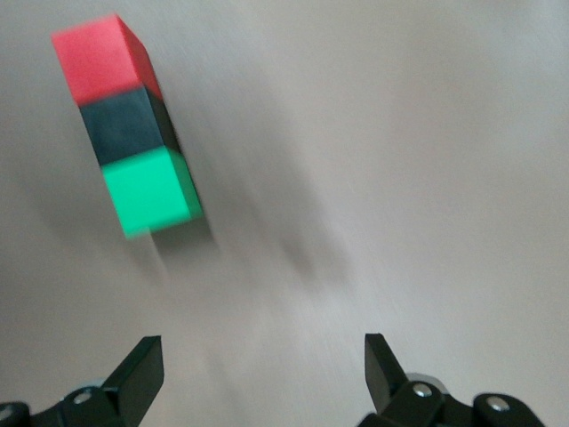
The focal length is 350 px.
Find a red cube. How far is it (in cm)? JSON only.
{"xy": [96, 58], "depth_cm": 16.9}
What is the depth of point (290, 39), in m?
0.211
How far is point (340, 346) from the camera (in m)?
0.221
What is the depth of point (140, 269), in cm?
21.2
